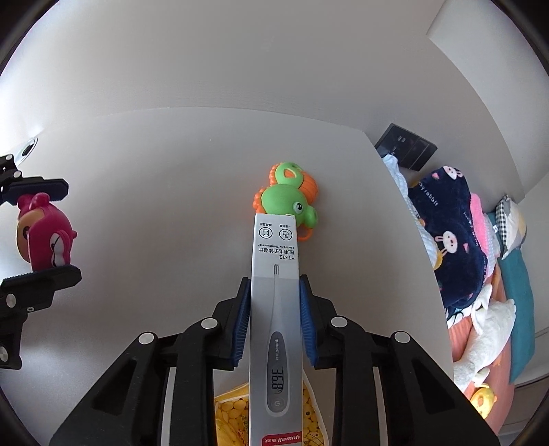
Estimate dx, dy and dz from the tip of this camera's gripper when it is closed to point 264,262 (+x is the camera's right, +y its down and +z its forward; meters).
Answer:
(-0.007, -0.019, -0.013)

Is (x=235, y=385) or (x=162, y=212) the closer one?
(x=235, y=385)

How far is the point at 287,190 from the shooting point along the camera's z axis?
0.524ft

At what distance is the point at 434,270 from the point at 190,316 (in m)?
0.39

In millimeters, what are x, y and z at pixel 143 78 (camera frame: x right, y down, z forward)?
(-160, -187, 169)

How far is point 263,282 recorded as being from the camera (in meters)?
0.11

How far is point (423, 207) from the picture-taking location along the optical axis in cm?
36.0

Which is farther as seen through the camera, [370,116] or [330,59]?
[370,116]

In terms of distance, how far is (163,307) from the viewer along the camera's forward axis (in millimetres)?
123

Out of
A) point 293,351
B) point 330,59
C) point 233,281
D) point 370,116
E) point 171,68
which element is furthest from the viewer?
point 370,116

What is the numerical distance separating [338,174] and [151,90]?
0.26 m

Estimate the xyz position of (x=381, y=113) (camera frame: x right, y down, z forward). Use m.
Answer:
(0.177, -0.195, 0.278)

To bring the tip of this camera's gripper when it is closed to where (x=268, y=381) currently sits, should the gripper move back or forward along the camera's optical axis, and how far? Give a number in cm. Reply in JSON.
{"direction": "back", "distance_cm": 5.0}

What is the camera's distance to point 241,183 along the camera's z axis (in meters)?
0.19

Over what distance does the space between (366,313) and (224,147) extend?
0.21 m

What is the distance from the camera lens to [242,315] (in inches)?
3.43

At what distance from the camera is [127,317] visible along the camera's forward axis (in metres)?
0.11

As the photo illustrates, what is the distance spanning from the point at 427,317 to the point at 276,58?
1.129ft

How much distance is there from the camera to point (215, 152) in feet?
0.66

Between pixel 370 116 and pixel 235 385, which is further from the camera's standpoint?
pixel 370 116

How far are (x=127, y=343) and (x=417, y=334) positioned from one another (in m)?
0.25

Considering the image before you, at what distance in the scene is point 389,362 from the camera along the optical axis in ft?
0.19

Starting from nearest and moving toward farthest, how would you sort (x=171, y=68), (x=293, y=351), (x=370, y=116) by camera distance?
(x=293, y=351) < (x=171, y=68) < (x=370, y=116)

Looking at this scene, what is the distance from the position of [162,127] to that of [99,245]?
0.15 m

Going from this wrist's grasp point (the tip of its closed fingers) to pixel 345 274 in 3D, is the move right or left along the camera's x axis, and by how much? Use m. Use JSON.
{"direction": "right", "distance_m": 0.059}

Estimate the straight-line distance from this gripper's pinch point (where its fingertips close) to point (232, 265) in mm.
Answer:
40

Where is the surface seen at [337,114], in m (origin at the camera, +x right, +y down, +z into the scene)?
(0.098, -0.179, 0.280)
